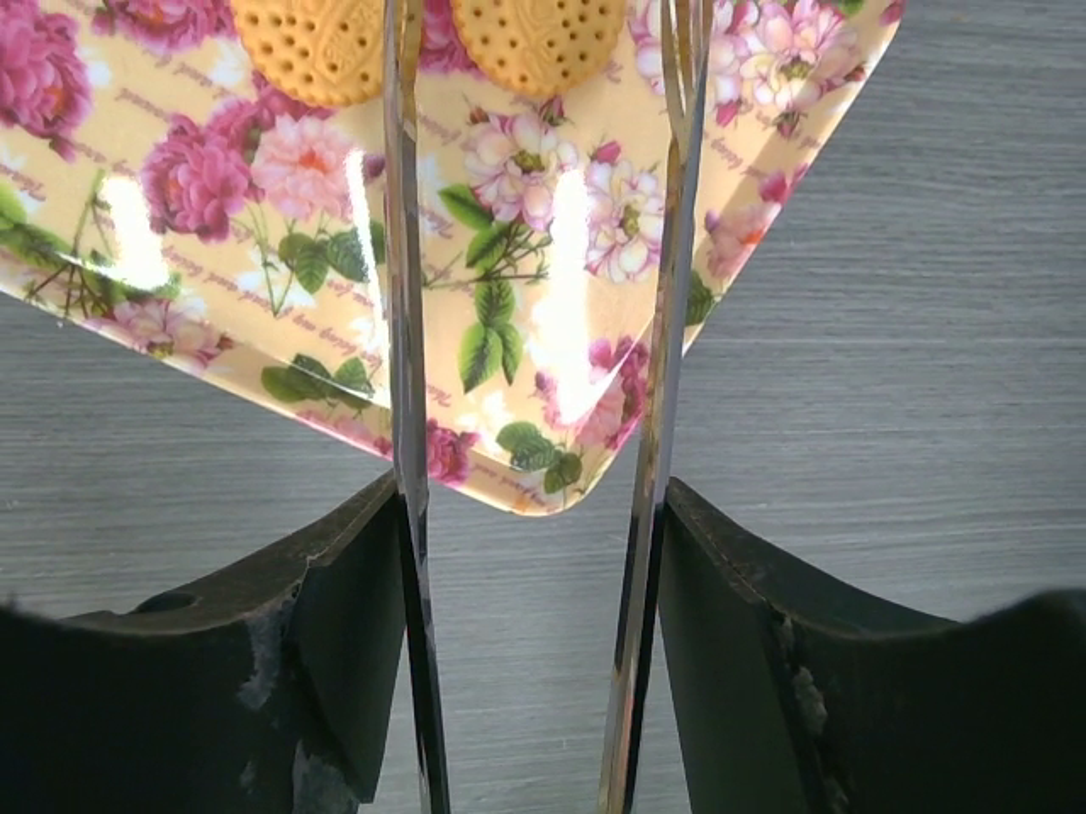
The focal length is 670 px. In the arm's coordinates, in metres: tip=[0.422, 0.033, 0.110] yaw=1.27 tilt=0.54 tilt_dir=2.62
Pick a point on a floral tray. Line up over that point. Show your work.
Floral tray: at (190, 211)
Spot straight below the gripper: (505, 370)
Gap right in the image ≈ -0.095 m
Gap up in the image ≈ 0.055 m
Image right, in the arm's axes = (cos(yaw), sin(yaw)) = (cos(1.27), sin(1.27)) = (0.296, 0.955)
Image up, in the arm's axes = (-sin(yaw), cos(yaw)) = (-0.955, 0.296)
Move = gap right * image right + gap up * image up = -0.095 * (0.296, 0.955) + 0.055 * (-0.955, 0.296) = (-0.081, -0.074) m
Target = tip + move = (0.422, 0.033) + (-0.081, -0.074) = (0.341, -0.041) m
Length of the move = sqrt((-0.081)^2 + (-0.074)^2) = 0.110 m
Lined up to begin with (within 0.02 m)? 0.110 >= 0.02, so no
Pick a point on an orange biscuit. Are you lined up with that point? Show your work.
Orange biscuit: at (537, 46)
Spot straight below the gripper: (505, 370)
Gap right in the image ≈ 0.009 m
Gap up in the image ≈ 0.100 m
Image right, in the arm's axes = (cos(yaw), sin(yaw)) = (cos(1.27), sin(1.27)) = (0.296, 0.955)
Image up, in the arm's axes = (-sin(yaw), cos(yaw)) = (-0.955, 0.296)
Move = gap right * image right + gap up * image up = 0.009 * (0.296, 0.955) + 0.100 * (-0.955, 0.296) = (-0.093, 0.038) m
Target = tip + move = (0.422, 0.033) + (-0.093, 0.038) = (0.329, 0.071) m
Length of the move = sqrt((-0.093)^2 + 0.038^2) = 0.100 m
Lined up (within 0.02 m)? 0.100 >= 0.02, so no
